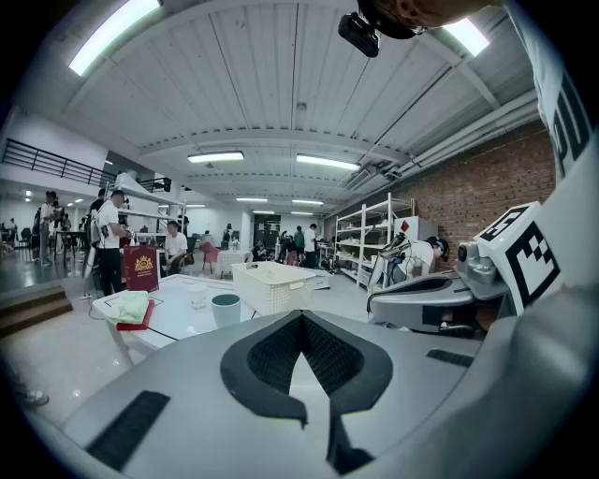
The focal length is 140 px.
Tell me the distance from the viewpoint to the teal cup at (225, 311). Answer in metres. Leave out the unit.

0.30

Let me know the depth of point (346, 208). Answer in metres. Leave out the unit.

5.07

Quick one: depth of point (385, 156)? Answer in metres. Leave out the unit.

2.18

Give me the range from the camera to point (417, 190). Answer in metres. Leave out the unit.

2.23

Depth of point (419, 297) from the viewer? Answer in metres. Leave out the unit.

0.10

Give me the range from the camera to point (270, 279). Answer in metres. Leave out the unit.

0.83

Point (322, 143) nearer to the lens than point (319, 226)? (yes/no)

Yes.

Based on this photo, what's the distance between point (419, 297) and the teal cup at (225, 311)? Answer in metres. Leave out the unit.

0.37

